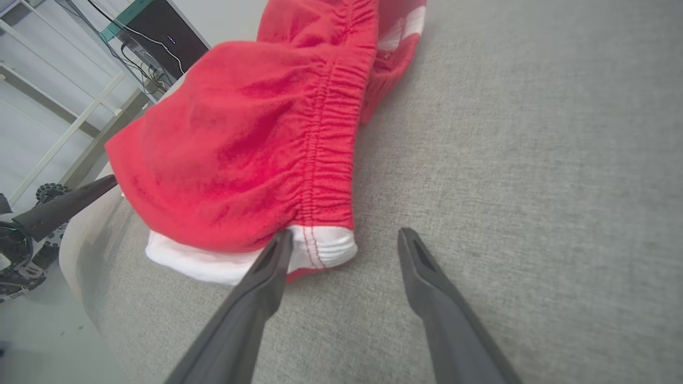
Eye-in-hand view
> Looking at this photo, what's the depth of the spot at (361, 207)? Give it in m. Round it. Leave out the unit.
0.13
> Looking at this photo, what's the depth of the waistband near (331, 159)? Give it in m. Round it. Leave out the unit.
0.10
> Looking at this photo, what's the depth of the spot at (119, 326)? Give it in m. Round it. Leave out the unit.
0.20
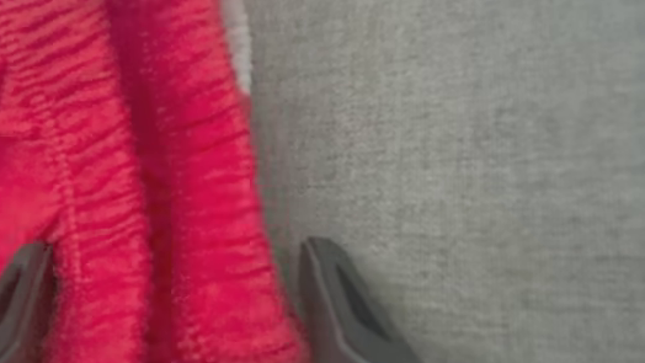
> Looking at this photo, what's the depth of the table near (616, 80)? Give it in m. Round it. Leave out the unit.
0.10
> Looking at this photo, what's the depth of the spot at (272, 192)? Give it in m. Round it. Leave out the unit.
0.11
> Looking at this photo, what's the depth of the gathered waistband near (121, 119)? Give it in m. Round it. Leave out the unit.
0.09
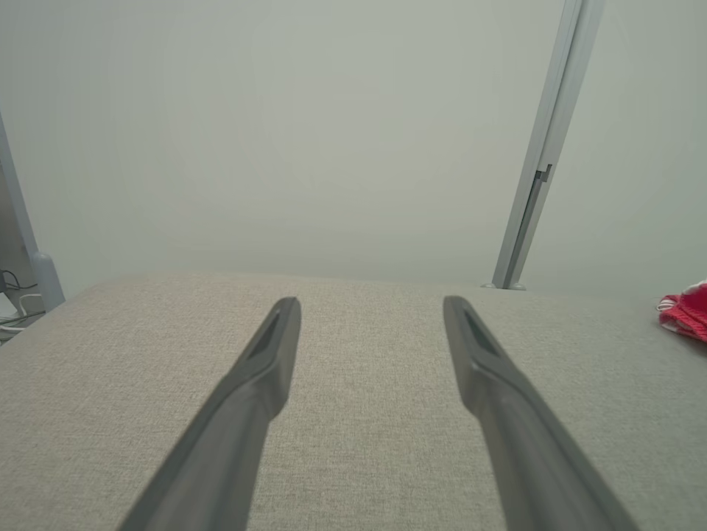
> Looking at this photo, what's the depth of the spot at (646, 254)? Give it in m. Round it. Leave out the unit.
0.76
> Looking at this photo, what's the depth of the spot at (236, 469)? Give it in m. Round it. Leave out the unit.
0.06
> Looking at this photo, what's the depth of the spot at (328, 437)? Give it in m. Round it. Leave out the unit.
0.23
